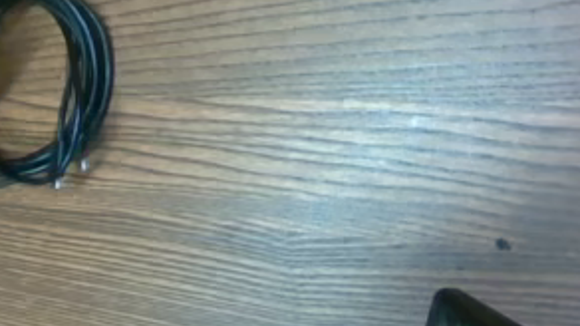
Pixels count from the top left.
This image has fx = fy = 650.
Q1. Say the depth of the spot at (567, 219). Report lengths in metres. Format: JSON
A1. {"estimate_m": 0.343}

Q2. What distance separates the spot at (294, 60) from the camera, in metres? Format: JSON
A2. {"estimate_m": 0.369}

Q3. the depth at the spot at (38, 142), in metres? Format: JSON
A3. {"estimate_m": 0.404}

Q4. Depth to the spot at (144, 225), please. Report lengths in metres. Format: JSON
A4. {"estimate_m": 0.388}

